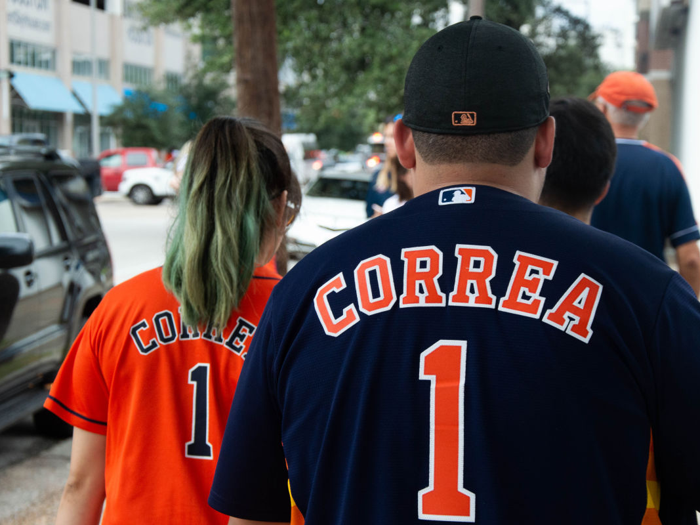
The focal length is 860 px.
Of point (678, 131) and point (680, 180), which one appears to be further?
point (678, 131)

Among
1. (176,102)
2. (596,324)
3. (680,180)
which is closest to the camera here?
(596,324)

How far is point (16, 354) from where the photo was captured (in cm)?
540

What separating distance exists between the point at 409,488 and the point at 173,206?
1341mm

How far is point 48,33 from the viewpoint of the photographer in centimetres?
4072

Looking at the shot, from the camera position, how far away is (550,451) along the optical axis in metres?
1.36

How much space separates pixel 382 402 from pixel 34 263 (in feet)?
16.0

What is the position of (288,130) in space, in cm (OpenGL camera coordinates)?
(-308, 656, -4269)

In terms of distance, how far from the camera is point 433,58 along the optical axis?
152cm

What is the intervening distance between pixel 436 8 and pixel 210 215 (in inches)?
782

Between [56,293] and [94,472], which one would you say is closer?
[94,472]

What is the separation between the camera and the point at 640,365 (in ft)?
4.54

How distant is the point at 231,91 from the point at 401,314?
49.8 metres

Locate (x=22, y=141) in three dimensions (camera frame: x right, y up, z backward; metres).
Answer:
(-3.10, 1.15, -8.08)

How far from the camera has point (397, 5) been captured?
1983 centimetres

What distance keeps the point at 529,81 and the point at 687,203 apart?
2.97 m

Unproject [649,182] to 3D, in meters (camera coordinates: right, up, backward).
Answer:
(1.43, 0.39, -4.13)

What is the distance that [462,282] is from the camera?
1401mm

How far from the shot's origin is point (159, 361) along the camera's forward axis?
2.12 meters

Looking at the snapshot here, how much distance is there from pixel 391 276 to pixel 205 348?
838mm

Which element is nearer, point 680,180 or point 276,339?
point 276,339

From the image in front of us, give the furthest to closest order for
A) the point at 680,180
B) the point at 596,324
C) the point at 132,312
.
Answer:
the point at 680,180
the point at 132,312
the point at 596,324

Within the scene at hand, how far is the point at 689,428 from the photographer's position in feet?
4.64
